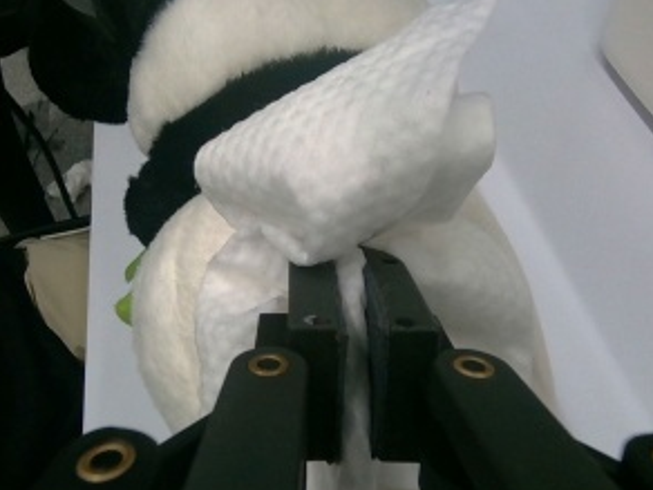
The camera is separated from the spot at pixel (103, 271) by 26 cm.
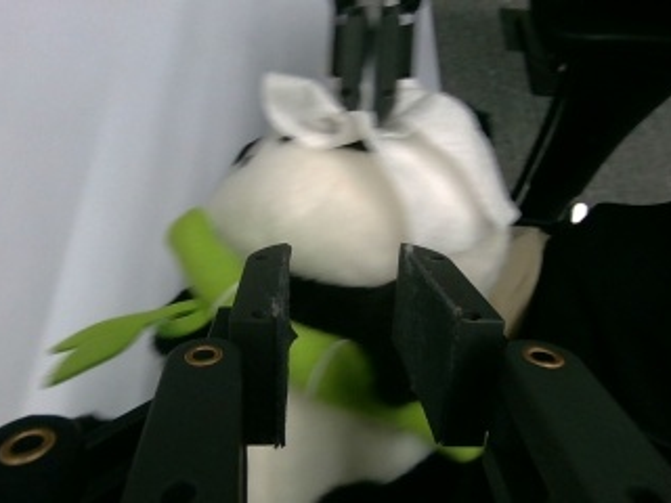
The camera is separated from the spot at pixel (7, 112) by 29 cm.
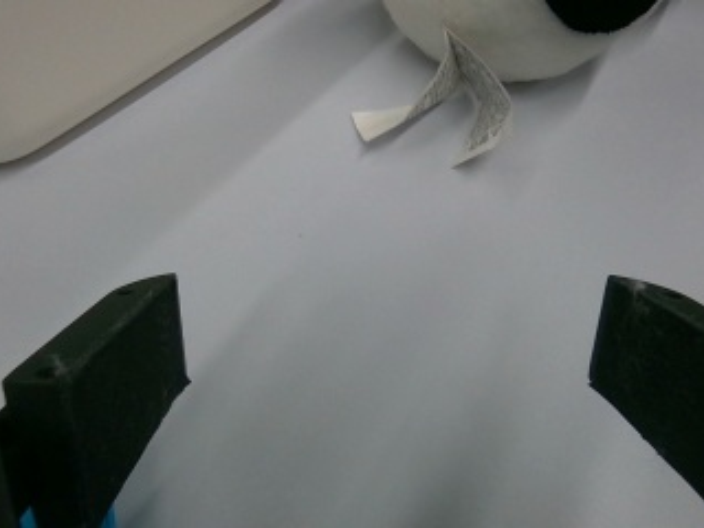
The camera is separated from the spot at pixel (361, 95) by 27 cm.
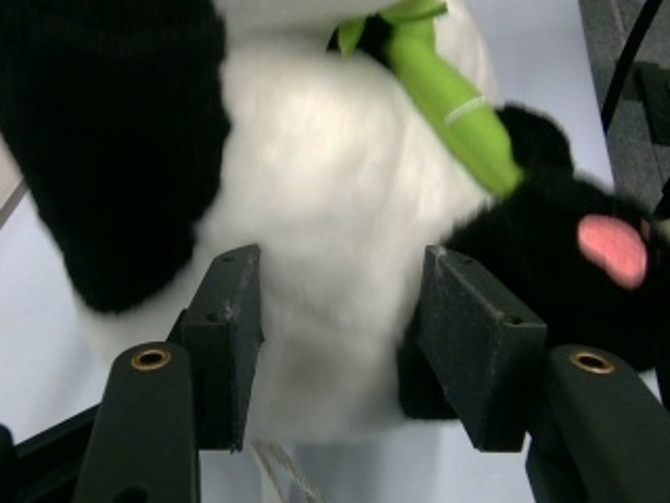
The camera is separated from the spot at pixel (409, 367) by 10 cm.
